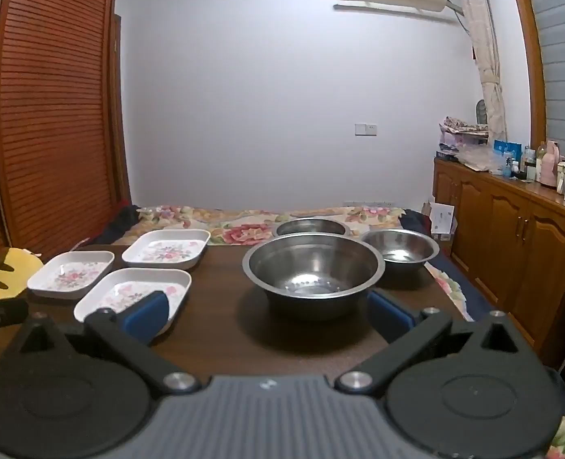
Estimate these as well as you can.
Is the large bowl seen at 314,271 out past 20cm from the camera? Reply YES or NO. YES.
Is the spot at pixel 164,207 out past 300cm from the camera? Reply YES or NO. NO.
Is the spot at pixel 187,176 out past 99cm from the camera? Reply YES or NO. YES.
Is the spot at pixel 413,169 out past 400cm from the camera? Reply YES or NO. NO.
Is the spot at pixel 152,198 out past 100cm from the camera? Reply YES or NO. YES.
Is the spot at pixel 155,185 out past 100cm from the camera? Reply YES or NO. YES.
